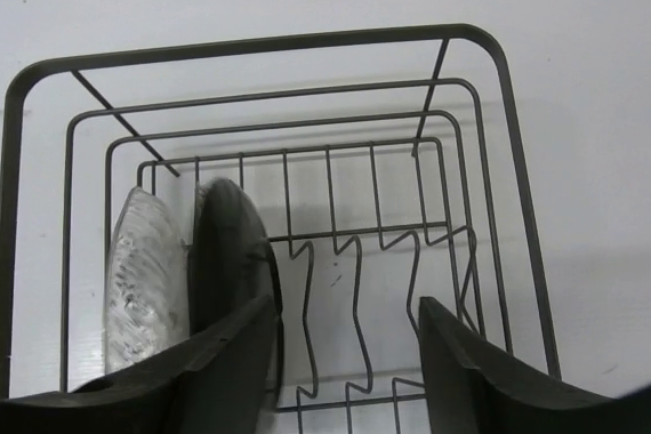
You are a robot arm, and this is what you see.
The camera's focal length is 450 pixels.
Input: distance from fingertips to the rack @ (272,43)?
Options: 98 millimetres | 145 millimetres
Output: 145 millimetres
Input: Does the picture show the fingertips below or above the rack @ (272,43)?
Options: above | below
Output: below
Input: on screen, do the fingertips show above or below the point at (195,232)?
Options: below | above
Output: below
